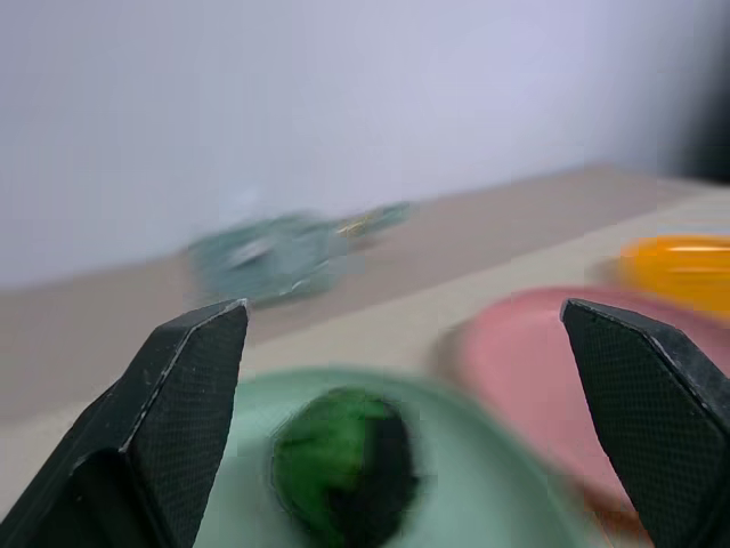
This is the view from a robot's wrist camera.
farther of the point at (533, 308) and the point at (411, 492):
The point at (533, 308)
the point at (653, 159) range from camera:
901 millimetres
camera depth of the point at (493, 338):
288 millimetres
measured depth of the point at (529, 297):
313 millimetres
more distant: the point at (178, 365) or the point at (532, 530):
The point at (532, 530)
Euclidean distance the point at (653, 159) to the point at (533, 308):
793 millimetres
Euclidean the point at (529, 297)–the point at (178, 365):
285 millimetres
